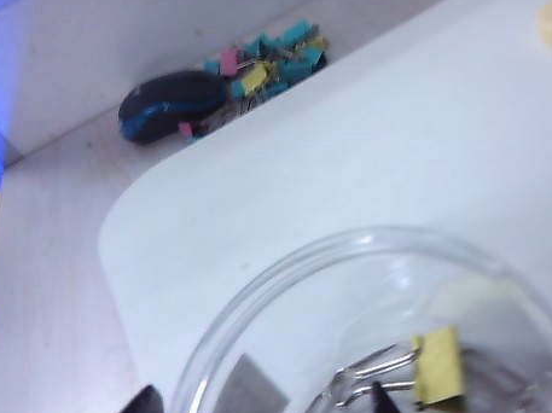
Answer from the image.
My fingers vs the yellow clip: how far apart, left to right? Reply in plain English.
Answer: Just about 4.7 cm right.
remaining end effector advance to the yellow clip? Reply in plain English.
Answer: Approx. 6.0 cm.
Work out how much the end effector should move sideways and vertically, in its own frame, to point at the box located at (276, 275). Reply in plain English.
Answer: It's 0.6 cm left and 2.9 cm down in the gripper's frame.
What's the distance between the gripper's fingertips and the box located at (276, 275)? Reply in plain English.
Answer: roughly 6.9 cm
